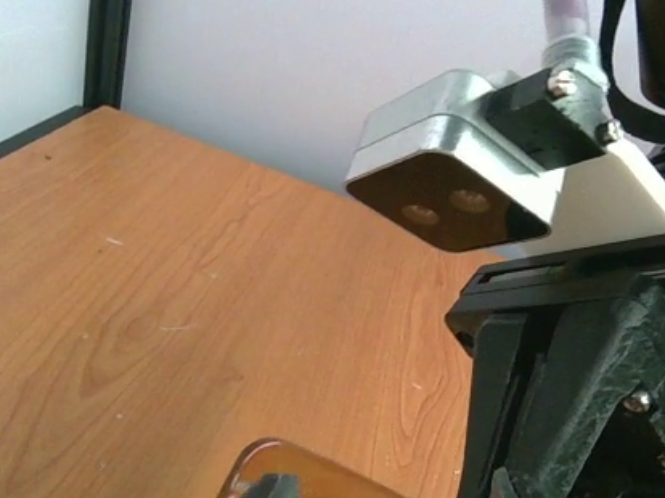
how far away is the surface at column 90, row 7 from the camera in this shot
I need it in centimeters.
About 67.3cm

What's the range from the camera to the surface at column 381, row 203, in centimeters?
About 16.0cm

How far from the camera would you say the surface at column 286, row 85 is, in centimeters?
About 68.5cm

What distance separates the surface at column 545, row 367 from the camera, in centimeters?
About 14.8cm

